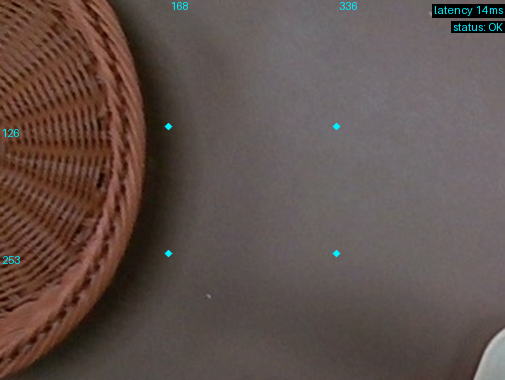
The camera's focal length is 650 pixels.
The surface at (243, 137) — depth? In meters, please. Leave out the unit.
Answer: 0.414
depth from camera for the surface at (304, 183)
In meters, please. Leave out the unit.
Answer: 0.403
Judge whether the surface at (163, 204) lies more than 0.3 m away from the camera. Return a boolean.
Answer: true
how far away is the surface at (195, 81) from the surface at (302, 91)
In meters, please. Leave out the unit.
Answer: 0.069
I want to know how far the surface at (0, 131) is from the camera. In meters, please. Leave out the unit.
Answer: 0.443
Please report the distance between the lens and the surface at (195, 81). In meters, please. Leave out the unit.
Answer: 0.424
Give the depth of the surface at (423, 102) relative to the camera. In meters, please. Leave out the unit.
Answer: 0.386
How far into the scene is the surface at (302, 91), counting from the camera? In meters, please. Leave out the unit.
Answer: 0.406
